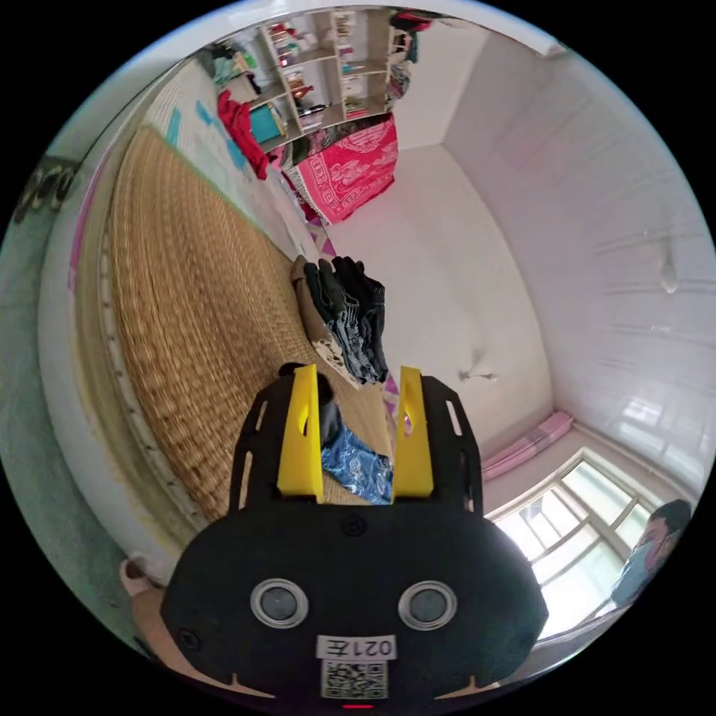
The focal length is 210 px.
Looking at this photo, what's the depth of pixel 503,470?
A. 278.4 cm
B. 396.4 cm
A.
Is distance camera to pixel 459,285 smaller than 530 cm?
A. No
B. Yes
B.
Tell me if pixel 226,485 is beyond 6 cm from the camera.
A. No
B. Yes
B.
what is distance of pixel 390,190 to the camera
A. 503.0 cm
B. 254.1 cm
B.
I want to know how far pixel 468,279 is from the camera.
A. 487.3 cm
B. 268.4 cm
B.
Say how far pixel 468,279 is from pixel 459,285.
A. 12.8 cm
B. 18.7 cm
B.
